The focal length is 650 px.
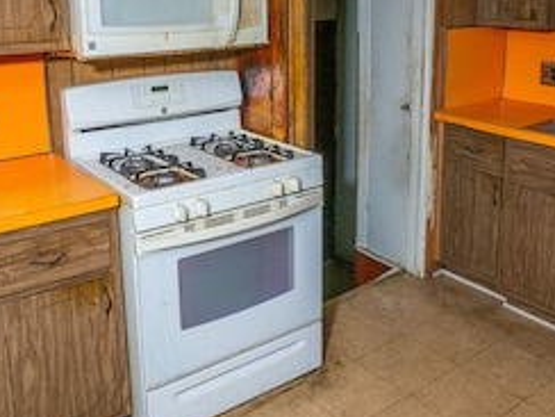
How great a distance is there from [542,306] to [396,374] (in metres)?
0.82

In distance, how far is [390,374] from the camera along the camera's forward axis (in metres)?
2.80

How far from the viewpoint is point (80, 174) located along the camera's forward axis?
7.88ft

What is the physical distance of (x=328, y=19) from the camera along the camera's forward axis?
11.8 feet

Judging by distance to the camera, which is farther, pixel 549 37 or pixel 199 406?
pixel 549 37

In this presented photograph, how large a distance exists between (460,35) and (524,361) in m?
1.57

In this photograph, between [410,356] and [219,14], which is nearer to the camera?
[219,14]

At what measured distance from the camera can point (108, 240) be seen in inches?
87.6

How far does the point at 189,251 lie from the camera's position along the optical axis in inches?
88.8

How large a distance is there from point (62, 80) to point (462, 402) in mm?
1972

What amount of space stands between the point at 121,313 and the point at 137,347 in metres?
0.13

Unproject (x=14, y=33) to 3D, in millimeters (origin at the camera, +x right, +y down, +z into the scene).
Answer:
(-875, -591, 2161)

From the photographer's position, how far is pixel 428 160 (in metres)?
3.37

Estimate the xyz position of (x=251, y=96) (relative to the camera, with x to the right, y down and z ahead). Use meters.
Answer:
(-0.12, -0.52, 2.94)

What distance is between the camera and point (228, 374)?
8.25ft

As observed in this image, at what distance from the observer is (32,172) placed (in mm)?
2424

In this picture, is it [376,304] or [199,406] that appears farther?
[376,304]

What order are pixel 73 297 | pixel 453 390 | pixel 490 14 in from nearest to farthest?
pixel 73 297 → pixel 453 390 → pixel 490 14

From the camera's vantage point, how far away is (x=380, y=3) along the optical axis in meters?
3.35

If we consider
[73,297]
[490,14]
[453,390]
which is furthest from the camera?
[490,14]

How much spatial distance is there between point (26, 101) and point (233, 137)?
32.7 inches

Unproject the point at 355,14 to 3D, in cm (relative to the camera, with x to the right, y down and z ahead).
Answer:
(44, -108, 349)

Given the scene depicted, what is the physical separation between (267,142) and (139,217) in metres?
0.77
